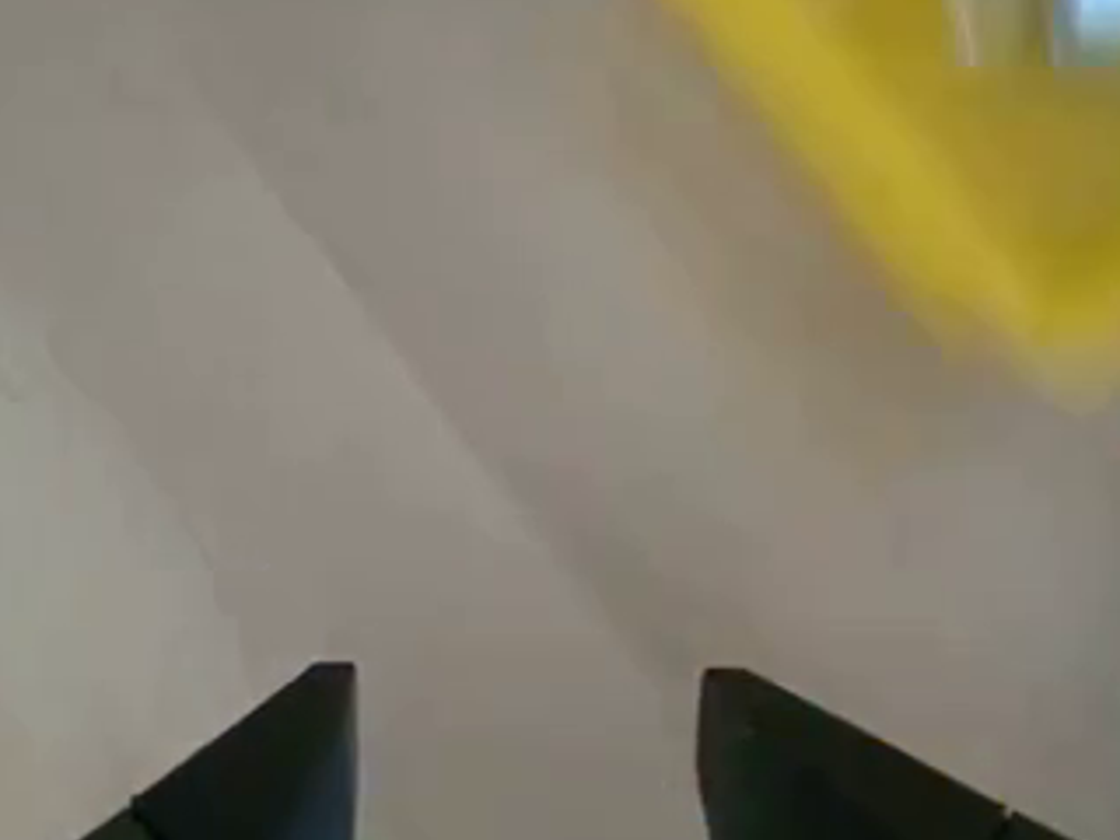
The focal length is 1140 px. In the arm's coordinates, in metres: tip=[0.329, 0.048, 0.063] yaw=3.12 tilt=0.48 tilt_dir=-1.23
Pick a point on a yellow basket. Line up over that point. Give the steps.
Yellow basket: at (1093, 208)
Where the gripper would land: (582, 680)
Offset right in the picture ≈ 0.078 m
Offset up in the picture ≈ 0.073 m
Picture right, in the arm's axes = (cos(yaw), sin(yaw)) = (cos(3.12), sin(3.12)) = (-1.000, 0.022)
Picture up, in the arm's axes = (-sin(yaw), cos(yaw)) = (-0.022, -1.000)
Move = offset right × picture right + offset up × picture up = 0.078 × (-1.000, 0.022) + 0.073 × (-0.022, -1.000) = (-0.080, -0.071) m
Target = tip + move = (0.329, 0.048) + (-0.080, -0.071) = (0.249, -0.023) m
Distance to move = √((-0.080)² + (-0.071)²) = 0.107 m
Lined up to begin with (within 0.02 m)? 0.107 ≥ 0.02, so no
